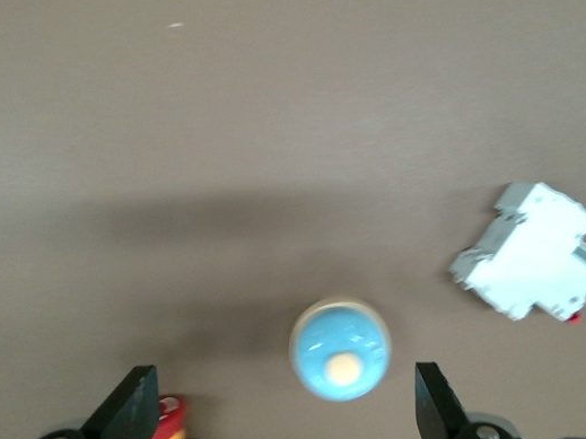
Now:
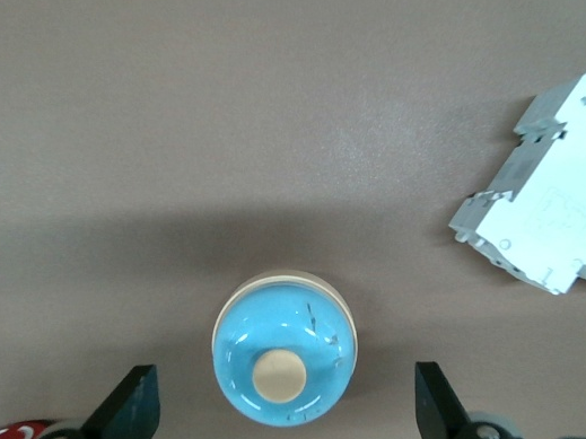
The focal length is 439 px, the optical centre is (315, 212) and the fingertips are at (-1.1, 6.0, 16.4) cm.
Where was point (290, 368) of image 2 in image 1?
[349, 364]
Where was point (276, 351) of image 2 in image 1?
[340, 354]
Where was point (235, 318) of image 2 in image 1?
[312, 329]
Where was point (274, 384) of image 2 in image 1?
[339, 374]
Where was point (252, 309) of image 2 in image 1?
[324, 325]
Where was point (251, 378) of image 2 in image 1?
[323, 370]
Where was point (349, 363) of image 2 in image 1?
[385, 362]
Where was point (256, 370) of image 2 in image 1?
[328, 365]
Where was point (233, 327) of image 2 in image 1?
[311, 336]
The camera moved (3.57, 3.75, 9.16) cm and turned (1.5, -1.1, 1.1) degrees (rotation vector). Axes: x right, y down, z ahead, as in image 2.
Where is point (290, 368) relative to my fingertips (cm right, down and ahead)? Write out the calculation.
In image 1: (349, 364)
Lens distortion: small
With the camera's turn undone = (349, 364) rotated by (-1.5, 1.1, -1.1) degrees = (361, 376)
Disparity in x = 361 - 290 = 71 px
Pixels from centre = 361 - 315 = 46 px
Depth = (focal length · move right - pixels from centre · move ahead) / disparity = (439 · 3.57 - 46 · 9.16) / 71 = (1567.23 - 421.36) / 71 = 1145.87 / 71 = 16.1 cm
Right of the camera = (x - centre x) · depth / focal length = (290 - 315) · 16.1 / 439 = -0.9 cm
Down from the camera = (y - centre y) · depth / focal length = (368 - 212) · 16.1 / 439 = 5.7 cm
From the fingertips = (right, down, depth) - fingertips = (-0.9, 5.7, 16.1) - (-1.1, 6.0, 16.4) = (0.2, -0.3, -0.3) cm
Would closing now pinch that exact spot? yes
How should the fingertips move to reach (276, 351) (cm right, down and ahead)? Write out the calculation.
In image 1: (340, 354)
Lens distortion: small
With the camera's turn undone = (340, 354) rotated by (-1.5, 1.1, -1.1) degrees = (352, 366)
Disparity in x = 352 - 276 = 76 px
Pixels from centre = 352 - 315 = 37 px
Depth = (focal length · move right - pixels from centre · move ahead) / disparity = (439 · 3.57 - 37 · 9.16) / 76 = (1567.23 - 338.92) / 76 = 1228.31 / 76 = 16.2 cm
Right of the camera = (x - centre x) · depth / focal length = (276 - 315) · 16.2 / 439 = -1.4 cm
Down from the camera = (y - centre y) · depth / focal length = (351 - 212) · 16.2 / 439 = 5.1 cm
From the fingertips = (right, down, depth) - fingertips = (-1.4, 5.1, 16.2) - (-1.1, 6.0, 16.4) = (-0.3, -0.9, -0.2) cm
Would closing now pinch that exact spot? yes
